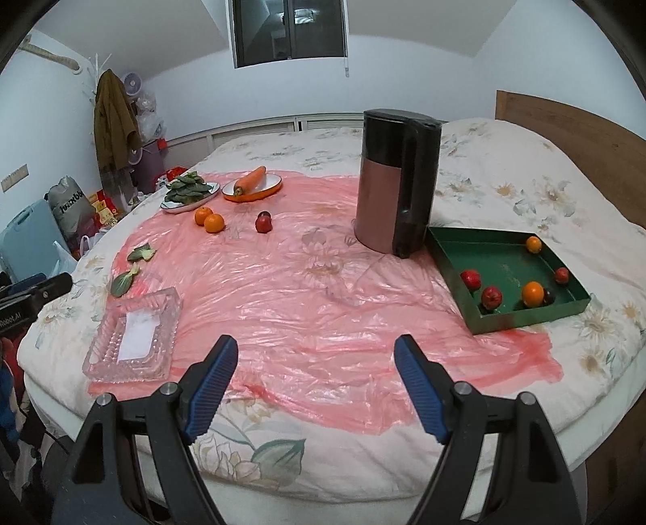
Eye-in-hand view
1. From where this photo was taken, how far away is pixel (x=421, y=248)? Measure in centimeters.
around 41.5 cm
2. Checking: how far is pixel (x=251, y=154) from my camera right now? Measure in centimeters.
around 100.9 cm
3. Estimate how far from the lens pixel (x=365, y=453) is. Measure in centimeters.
around 16.7 cm
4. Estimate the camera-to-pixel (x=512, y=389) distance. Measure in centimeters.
around 17.3 cm
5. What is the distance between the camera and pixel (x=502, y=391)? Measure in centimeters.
around 17.6 cm
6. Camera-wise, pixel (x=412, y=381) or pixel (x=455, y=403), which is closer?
pixel (x=455, y=403)
